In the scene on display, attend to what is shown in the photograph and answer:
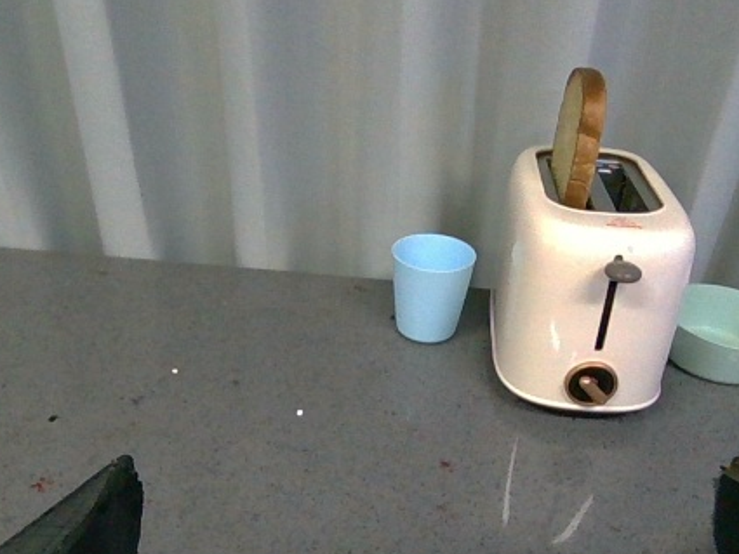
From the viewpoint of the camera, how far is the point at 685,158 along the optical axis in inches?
26.70

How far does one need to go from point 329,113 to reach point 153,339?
0.926 feet

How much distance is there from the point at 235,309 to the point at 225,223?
12.3 centimetres

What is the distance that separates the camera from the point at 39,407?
54.6cm

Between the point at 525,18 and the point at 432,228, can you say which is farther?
the point at 432,228

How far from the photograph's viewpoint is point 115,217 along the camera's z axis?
0.772 meters

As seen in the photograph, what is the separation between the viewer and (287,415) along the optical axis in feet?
1.791

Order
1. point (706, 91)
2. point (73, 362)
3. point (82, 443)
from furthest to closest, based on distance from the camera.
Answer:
point (706, 91)
point (73, 362)
point (82, 443)

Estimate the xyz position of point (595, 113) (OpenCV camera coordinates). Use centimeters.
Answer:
(16.8, -12.0, 52.7)

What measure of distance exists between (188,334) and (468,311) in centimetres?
27.9

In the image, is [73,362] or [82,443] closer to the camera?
[82,443]

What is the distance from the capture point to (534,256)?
51.3cm

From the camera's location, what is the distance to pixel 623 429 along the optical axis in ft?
1.788

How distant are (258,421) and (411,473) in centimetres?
13.0

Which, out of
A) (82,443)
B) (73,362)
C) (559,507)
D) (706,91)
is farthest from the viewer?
(706,91)

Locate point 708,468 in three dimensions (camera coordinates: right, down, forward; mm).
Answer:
(254, 143, 508)

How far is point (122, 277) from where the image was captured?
75.7 centimetres

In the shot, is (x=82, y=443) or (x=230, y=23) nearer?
(x=82, y=443)

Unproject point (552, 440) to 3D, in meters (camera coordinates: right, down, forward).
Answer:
(0.142, 0.127, 0.531)

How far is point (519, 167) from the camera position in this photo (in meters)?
0.610

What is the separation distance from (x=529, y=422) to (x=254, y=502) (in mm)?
228

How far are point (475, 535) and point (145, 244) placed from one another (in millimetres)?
510

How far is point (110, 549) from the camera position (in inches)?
3.32
